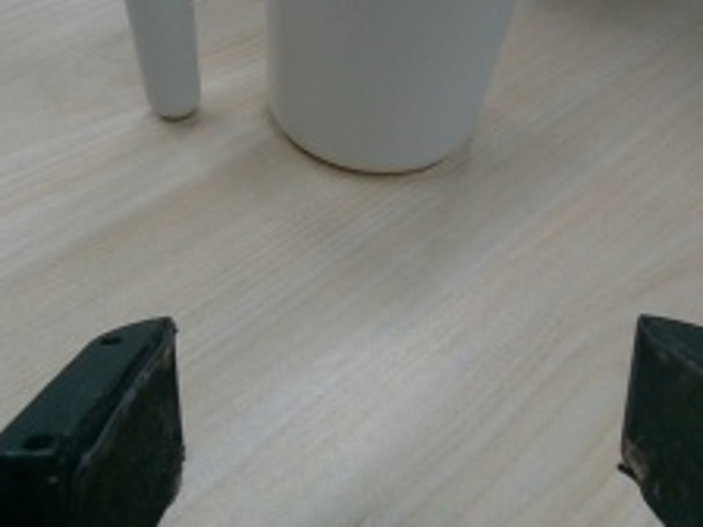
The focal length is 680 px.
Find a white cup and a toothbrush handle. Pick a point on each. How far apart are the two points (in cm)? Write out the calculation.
White cup: pixel (387, 42), depth ≈ 17.9 cm
Toothbrush handle: pixel (158, 14), depth ≈ 18.8 cm
Offset across the image ≈ 6.4 cm
Depth offset = 18.8 − 17.9 = 0.9 cm
Straight-line distance = √(offset across the image² + depth offset²) = √(6.4² + 0.9²) = 6.5 cm
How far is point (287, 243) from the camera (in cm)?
19.5
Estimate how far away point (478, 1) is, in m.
0.174
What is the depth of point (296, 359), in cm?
17.1
